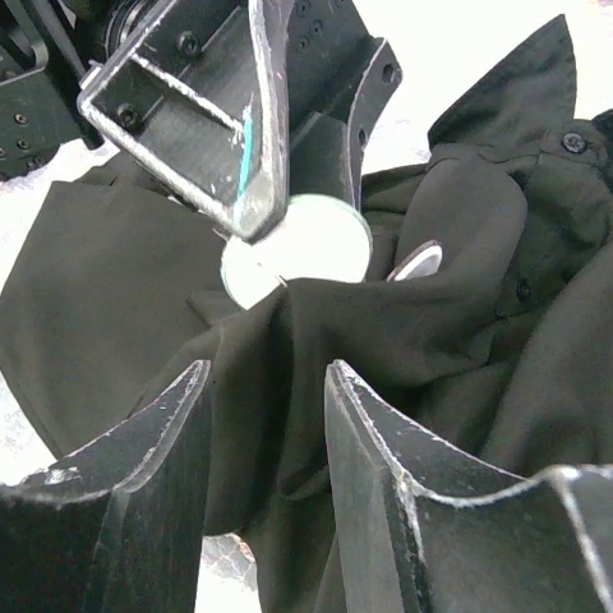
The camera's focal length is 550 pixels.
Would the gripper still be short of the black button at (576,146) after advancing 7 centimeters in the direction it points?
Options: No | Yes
Yes

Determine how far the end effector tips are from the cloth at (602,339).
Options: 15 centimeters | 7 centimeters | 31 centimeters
15 centimeters

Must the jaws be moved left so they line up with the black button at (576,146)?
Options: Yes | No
No

